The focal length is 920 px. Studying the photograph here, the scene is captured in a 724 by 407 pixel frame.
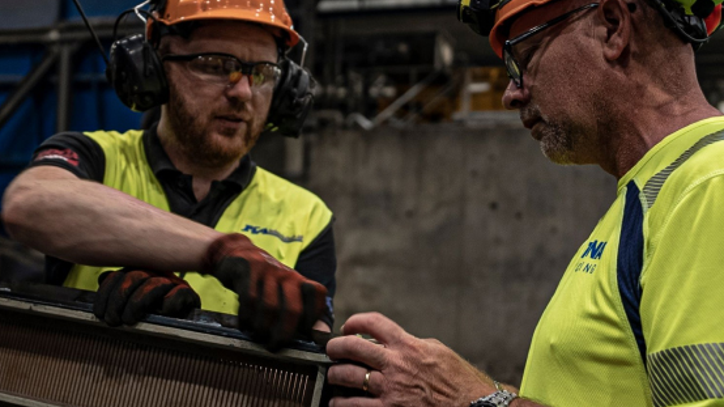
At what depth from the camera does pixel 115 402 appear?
1.71 metres

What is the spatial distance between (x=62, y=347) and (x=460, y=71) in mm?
15782

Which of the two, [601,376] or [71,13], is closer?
[601,376]

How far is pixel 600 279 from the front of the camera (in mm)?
1404

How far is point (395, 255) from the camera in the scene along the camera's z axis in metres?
9.97

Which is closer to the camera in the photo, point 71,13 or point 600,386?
point 600,386

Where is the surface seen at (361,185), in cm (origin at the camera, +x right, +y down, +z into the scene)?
(-2, -19, 995)

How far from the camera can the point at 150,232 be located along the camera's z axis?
185 centimetres

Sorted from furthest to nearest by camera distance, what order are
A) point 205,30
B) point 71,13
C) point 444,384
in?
point 71,13, point 205,30, point 444,384

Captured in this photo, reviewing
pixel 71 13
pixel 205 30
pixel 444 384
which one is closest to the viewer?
pixel 444 384

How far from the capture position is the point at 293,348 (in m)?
1.54

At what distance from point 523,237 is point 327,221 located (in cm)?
732

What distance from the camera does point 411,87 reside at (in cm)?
1766

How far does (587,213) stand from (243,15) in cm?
765

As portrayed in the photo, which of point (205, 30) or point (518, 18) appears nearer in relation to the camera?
point (518, 18)

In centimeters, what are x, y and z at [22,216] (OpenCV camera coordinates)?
(-75, 3, 198)

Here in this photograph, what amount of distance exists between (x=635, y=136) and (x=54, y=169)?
4.34 feet

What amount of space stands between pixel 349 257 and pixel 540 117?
8.44 meters

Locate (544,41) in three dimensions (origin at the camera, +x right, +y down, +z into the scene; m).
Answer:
(0.30, -0.27, 1.58)

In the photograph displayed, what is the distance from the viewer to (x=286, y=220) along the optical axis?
2.47 m

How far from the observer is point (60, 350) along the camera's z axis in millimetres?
1786

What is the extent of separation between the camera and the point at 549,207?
9.64 m

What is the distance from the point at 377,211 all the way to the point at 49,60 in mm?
3719
